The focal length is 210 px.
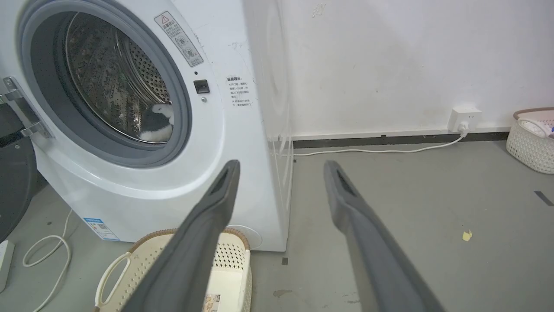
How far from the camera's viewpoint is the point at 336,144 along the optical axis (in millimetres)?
959

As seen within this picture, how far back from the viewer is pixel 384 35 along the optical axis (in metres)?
0.71

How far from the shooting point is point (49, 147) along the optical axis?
0.48 meters

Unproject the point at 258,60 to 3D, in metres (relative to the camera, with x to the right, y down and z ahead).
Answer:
(-0.026, -0.142, 0.328)

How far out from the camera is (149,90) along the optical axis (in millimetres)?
638

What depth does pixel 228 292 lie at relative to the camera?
0.52 meters

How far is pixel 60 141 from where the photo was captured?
472mm

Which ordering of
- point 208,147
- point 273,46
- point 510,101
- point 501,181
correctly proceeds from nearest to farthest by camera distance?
point 208,147 < point 273,46 < point 501,181 < point 510,101

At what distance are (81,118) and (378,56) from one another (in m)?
0.91

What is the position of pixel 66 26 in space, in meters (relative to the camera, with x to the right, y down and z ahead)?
(-0.412, -0.248, 0.395)

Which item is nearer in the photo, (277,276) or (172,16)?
(172,16)

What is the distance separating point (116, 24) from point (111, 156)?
11.62 inches

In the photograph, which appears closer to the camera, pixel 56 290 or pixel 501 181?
pixel 56 290

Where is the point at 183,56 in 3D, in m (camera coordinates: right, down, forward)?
(-0.143, -0.149, 0.327)

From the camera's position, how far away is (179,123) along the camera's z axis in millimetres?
393

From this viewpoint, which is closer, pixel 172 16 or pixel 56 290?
pixel 172 16

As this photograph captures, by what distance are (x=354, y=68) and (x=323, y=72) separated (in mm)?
110

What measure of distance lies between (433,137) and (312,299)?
80.9 centimetres

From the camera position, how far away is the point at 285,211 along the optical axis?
54.6 cm

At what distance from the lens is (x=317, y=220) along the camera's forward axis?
672mm

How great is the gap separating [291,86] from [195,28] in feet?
1.95

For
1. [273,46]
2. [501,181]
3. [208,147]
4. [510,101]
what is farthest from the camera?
[510,101]

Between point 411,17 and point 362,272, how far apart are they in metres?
0.88
